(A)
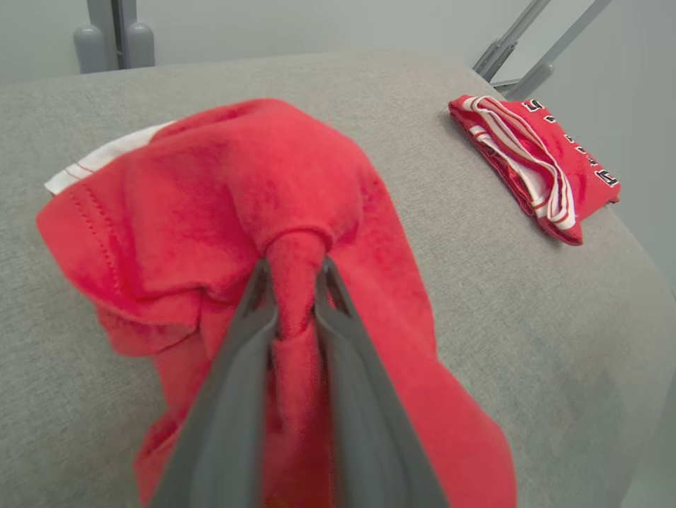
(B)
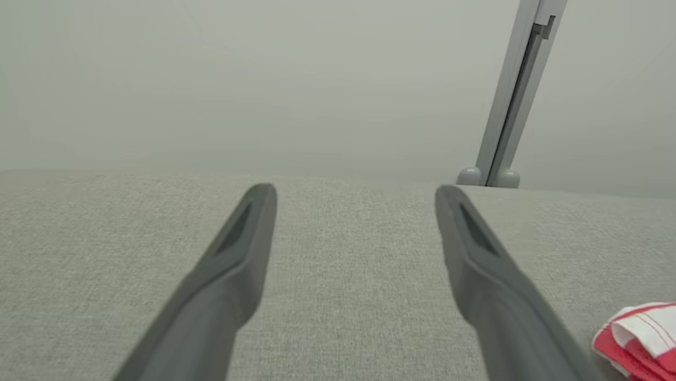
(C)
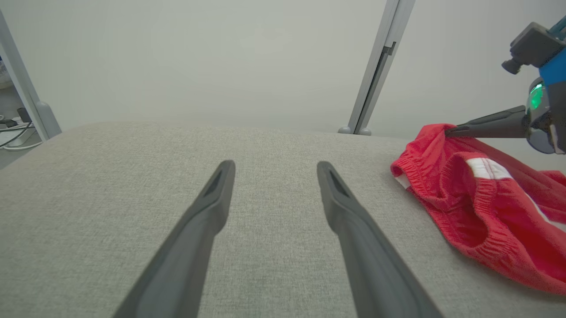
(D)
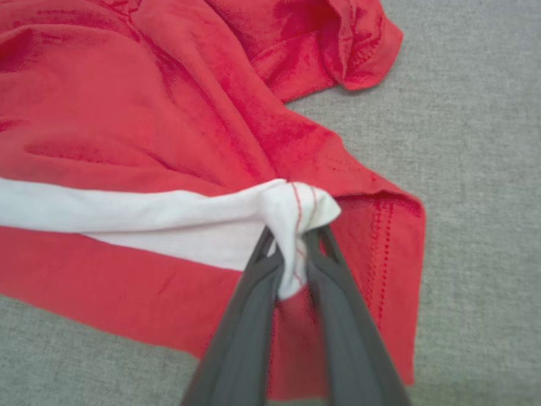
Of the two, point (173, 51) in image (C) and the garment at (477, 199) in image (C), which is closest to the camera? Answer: garment at (477, 199) in image (C)
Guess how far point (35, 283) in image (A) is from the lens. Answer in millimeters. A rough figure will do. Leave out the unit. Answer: 160
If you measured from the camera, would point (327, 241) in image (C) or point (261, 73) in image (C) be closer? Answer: point (327, 241) in image (C)
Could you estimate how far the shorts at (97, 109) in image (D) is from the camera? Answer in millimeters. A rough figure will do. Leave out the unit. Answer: 144
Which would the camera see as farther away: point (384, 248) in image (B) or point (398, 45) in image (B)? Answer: point (398, 45) in image (B)
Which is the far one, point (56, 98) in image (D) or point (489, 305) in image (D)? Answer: point (56, 98) in image (D)
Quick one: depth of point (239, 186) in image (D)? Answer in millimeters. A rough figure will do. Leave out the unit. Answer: 115
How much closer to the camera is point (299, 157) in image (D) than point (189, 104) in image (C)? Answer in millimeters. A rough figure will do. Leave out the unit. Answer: 541
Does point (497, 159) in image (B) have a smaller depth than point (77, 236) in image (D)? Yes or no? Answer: no
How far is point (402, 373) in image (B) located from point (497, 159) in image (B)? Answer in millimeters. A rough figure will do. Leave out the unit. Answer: 571
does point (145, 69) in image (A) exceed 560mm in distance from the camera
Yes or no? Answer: no
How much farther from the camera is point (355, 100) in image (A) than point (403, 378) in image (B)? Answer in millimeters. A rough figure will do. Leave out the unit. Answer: 113
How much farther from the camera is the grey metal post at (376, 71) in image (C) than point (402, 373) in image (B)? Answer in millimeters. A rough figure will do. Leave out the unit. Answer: 400
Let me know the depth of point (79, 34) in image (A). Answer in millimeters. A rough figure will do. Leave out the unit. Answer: 416
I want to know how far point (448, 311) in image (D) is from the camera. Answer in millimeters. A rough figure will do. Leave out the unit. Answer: 98
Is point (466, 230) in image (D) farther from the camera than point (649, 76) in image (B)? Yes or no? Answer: no
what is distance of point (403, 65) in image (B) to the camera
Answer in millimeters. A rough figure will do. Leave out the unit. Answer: 628
